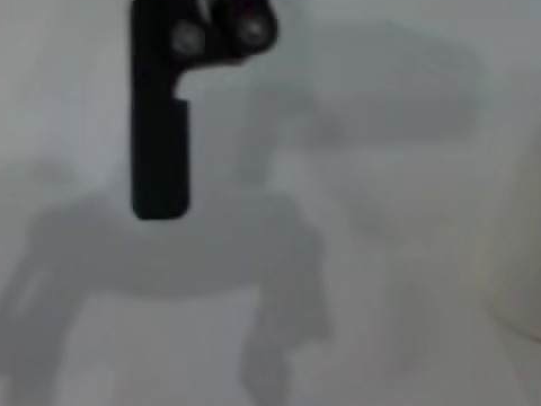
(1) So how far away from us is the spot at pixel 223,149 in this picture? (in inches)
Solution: Around 10.3 inches.
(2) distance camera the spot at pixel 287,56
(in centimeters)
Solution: About 28.8 centimeters.
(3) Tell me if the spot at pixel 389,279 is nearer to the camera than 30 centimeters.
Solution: Yes.
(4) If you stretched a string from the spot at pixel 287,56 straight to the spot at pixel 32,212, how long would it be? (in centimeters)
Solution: My estimate is 12.2 centimeters.
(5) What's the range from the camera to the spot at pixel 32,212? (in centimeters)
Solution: The spot at pixel 32,212 sits about 23.8 centimeters away.
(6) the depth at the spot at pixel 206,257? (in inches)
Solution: 9.4 inches.
